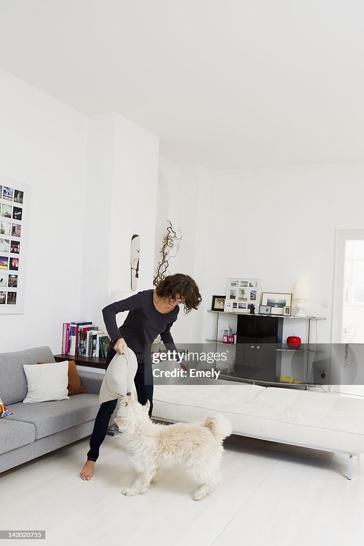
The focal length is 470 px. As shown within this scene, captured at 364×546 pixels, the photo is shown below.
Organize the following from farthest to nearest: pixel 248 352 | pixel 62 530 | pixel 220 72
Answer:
pixel 248 352 > pixel 220 72 > pixel 62 530

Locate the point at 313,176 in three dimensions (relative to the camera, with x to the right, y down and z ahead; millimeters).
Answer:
(1810, -1330, 6438)

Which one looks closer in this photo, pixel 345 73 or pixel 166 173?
pixel 345 73

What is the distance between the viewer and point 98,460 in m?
3.38

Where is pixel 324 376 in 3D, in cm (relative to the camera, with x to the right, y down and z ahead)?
(190, 137, 624)

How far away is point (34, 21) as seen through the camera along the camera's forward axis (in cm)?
327

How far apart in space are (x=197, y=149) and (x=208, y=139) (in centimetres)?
42

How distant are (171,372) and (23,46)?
2.93m

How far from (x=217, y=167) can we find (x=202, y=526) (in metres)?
5.25

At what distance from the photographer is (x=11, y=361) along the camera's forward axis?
3.65m

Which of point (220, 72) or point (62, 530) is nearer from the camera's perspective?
point (62, 530)

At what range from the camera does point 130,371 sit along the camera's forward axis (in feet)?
9.87

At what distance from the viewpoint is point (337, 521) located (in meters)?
2.64

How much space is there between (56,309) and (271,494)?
107 inches

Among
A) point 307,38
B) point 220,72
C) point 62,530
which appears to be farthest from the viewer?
point 220,72

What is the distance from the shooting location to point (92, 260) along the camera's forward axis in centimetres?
494

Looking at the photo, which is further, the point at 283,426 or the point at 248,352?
the point at 248,352

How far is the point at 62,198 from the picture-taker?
4730mm

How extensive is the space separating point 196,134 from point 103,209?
151 centimetres

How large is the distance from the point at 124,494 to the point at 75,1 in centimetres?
312

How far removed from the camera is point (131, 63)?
383cm

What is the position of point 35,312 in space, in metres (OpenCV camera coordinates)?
(-1.38, 0.37, 4.42)

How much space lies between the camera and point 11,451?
291 cm
